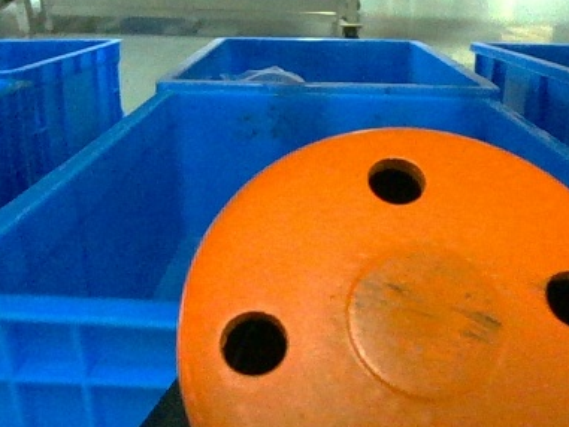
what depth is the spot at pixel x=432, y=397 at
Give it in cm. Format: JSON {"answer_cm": 6.7}
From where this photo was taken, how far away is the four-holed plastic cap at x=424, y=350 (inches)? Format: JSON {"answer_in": 2.7}
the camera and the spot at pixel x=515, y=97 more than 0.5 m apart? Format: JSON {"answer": true}
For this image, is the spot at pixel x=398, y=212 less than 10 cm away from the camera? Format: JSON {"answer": true}
